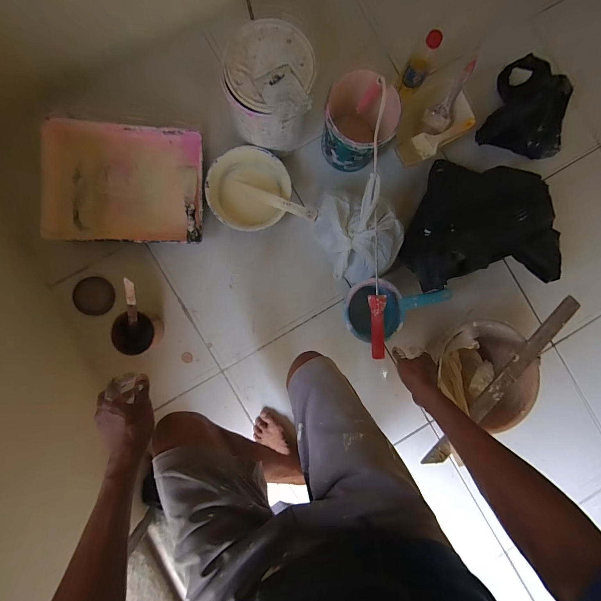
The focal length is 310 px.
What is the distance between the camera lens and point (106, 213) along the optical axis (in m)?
0.791

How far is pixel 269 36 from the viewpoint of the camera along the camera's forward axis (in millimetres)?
614

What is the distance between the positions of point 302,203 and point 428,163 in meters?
0.342

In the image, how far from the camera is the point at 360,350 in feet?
2.684

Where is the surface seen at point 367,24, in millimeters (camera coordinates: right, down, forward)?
(186, -765, 851)

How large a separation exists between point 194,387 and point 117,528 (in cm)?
47.7

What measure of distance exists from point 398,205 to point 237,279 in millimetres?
480

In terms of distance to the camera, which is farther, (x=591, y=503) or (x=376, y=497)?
(x=591, y=503)

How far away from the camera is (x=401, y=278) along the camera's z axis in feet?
2.617

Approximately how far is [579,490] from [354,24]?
147.9 cm

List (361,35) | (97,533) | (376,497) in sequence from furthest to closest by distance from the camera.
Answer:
(361,35), (376,497), (97,533)

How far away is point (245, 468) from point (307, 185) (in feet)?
2.264

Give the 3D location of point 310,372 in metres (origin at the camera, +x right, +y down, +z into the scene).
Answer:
(0.016, 0.109, 0.464)

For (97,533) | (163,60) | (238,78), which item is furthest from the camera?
(163,60)

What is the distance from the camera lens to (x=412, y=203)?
83.6 centimetres

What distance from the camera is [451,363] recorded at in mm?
744

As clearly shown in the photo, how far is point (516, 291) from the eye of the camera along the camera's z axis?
0.844 metres

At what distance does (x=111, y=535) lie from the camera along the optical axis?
0.316 metres

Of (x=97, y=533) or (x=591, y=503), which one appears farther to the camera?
(x=591, y=503)

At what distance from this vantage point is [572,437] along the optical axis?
91.8cm

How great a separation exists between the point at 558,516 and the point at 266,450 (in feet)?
1.582

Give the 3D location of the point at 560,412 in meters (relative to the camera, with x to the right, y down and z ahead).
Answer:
(0.794, 0.341, 0.940)

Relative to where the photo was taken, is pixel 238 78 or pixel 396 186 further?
pixel 396 186
